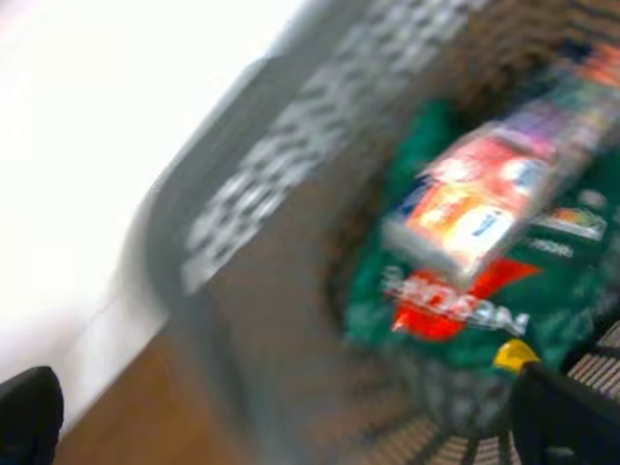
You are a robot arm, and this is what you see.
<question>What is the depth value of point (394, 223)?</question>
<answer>38.5 cm</answer>
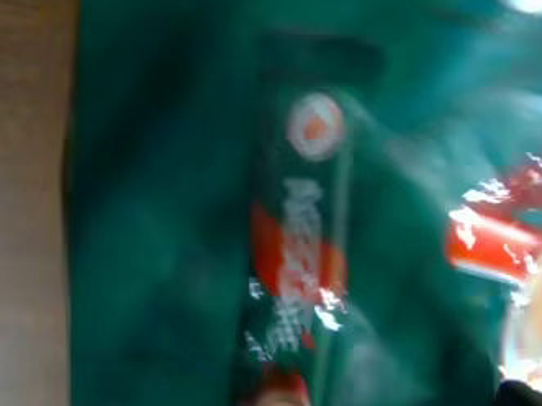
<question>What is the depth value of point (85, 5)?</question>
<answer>11.1 cm</answer>
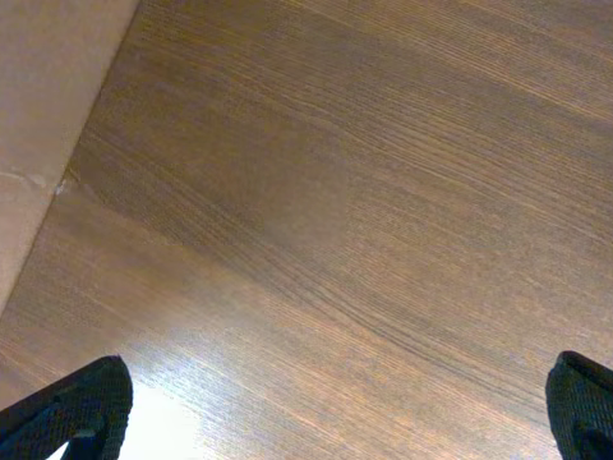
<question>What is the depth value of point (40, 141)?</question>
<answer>46.5 cm</answer>
